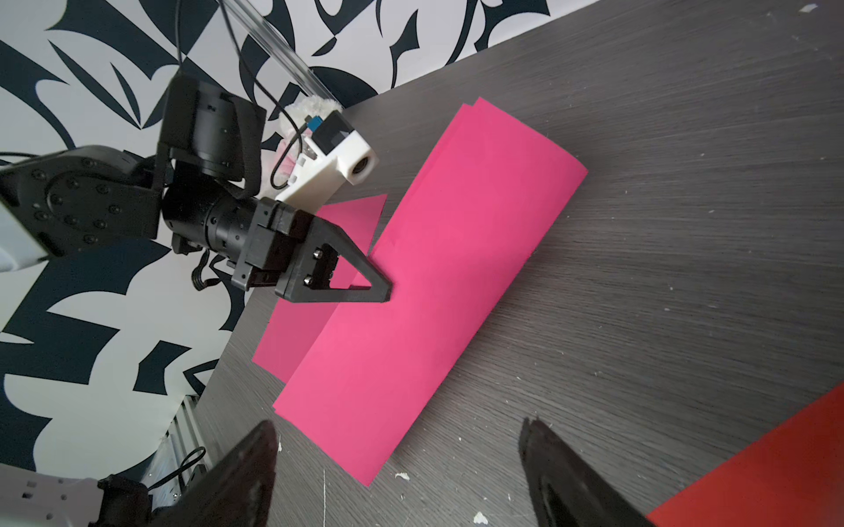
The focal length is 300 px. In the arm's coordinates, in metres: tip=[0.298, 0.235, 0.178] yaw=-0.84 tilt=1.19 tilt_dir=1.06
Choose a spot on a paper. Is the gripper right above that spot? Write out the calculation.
Paper: at (433, 283)
Spot straight below the gripper: (560, 463)
Offset right in the image ~ -0.041 m
Offset up in the image ~ 0.110 m
Image right, in the arm's axes = (cos(yaw), sin(yaw)) = (cos(-0.84), sin(-0.84)) = (0.667, -0.745)
Image up, in the arm's axes = (-sin(yaw), cos(yaw)) = (0.745, 0.667)
Move = offset right * image right + offset up * image up = -0.041 * (0.667, -0.745) + 0.110 * (0.745, 0.667) = (0.055, 0.104) m
Target = tip + move = (0.298, 0.235) + (0.055, 0.104) = (0.353, 0.339) m
Distance to move = sqrt(0.055**2 + 0.104**2) = 0.118 m
Lined up (within 0.02 m)? 0.118 >= 0.02, so no
